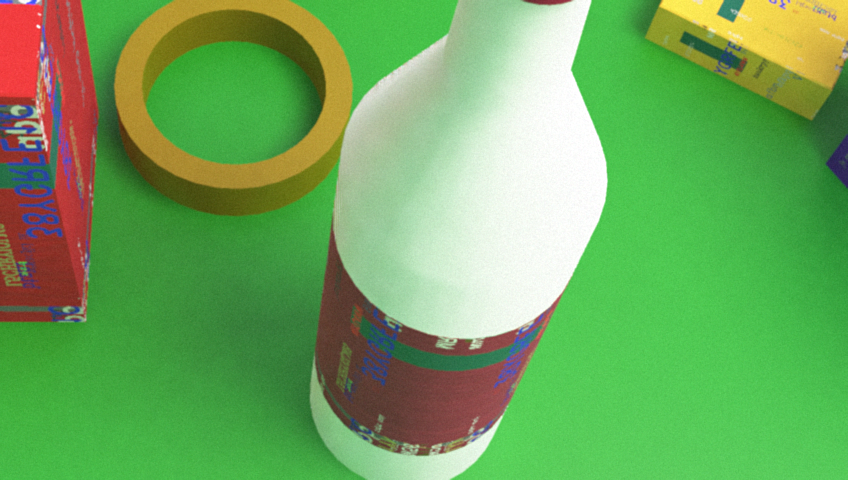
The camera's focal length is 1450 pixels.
point 728,6 camera range	647mm
point 375,153 camera range	388mm
point 372,194 camera range	391mm
